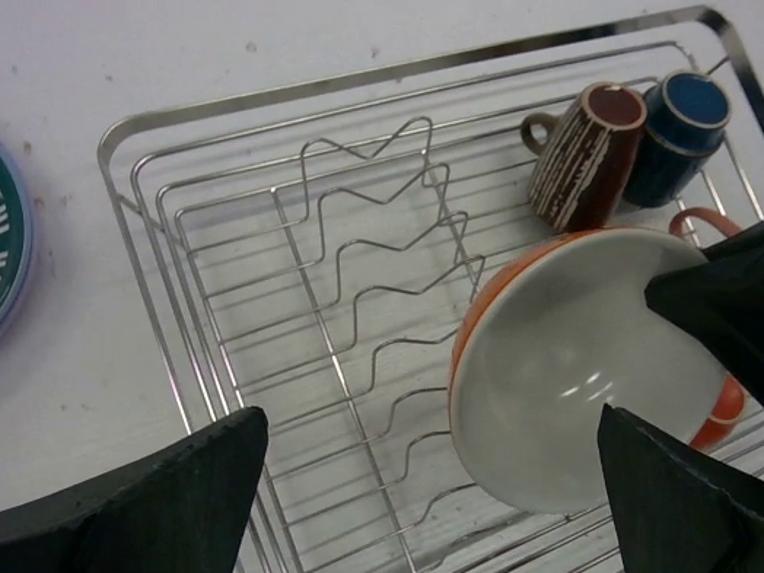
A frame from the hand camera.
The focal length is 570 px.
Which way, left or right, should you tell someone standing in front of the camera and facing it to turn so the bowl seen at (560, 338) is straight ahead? left
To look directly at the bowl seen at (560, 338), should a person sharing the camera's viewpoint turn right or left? right
